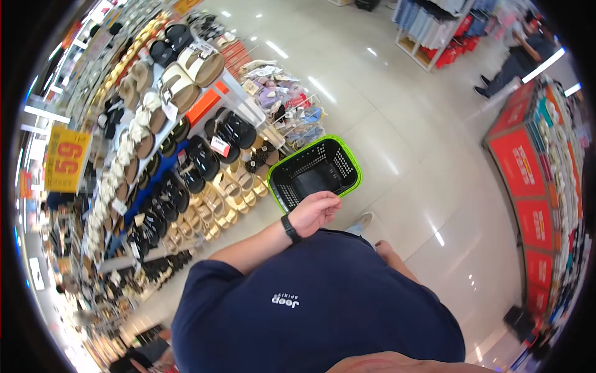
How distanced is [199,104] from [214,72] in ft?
1.312

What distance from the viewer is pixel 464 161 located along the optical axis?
6.334 ft

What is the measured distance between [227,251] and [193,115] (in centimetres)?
60.6

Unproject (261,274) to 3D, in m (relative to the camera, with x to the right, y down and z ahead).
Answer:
(-0.076, 0.142, 0.298)

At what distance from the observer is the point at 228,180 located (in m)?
1.069

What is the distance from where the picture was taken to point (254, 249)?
0.399 m

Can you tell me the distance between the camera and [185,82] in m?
0.351

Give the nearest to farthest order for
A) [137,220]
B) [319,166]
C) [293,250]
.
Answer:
[293,250] → [137,220] → [319,166]

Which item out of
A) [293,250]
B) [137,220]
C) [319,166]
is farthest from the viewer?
[319,166]

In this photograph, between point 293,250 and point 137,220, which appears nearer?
point 293,250

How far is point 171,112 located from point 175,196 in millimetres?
495

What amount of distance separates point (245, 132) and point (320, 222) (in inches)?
18.17

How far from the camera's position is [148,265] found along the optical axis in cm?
123.9

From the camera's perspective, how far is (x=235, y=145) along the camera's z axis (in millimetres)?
691

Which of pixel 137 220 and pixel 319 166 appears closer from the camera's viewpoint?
pixel 137 220

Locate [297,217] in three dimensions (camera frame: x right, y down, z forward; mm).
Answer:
(-18, 58, 412)

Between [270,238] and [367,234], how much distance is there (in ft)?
4.299

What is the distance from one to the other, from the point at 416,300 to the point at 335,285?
14.8 centimetres

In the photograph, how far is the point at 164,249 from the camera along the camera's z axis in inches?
49.26

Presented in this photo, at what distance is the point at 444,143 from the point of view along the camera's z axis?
72.12 inches

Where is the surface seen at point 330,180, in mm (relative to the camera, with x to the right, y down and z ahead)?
(216, -89, 1673)

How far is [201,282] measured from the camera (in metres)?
0.269
